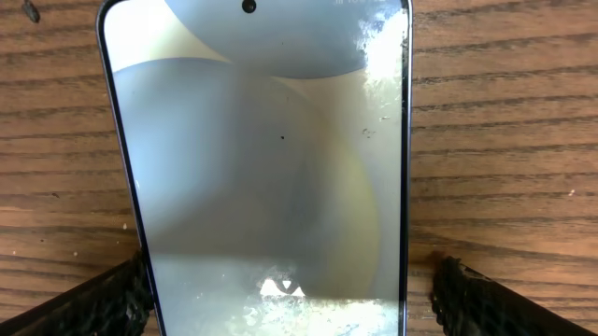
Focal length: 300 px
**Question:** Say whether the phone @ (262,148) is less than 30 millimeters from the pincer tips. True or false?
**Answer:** false

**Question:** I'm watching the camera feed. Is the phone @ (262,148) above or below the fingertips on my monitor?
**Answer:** above

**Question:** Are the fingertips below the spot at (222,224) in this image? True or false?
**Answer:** true

